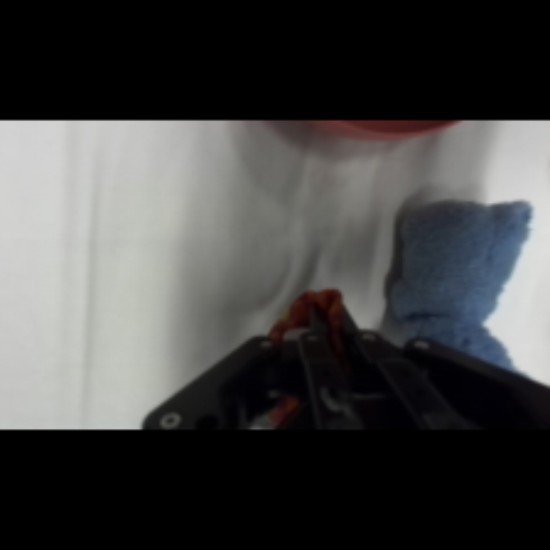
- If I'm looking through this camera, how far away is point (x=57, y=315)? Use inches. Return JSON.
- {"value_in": 8.8}
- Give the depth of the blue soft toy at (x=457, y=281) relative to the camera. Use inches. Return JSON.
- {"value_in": 7.6}
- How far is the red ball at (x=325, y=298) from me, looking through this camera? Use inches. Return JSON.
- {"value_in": 5.9}
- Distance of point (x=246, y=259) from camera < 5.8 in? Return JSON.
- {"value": false}
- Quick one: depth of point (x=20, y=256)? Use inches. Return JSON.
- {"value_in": 8.4}
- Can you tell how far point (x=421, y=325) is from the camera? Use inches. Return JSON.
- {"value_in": 8.0}
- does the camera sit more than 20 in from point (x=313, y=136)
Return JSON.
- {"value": false}
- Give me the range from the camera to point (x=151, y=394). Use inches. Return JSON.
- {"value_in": 9.4}
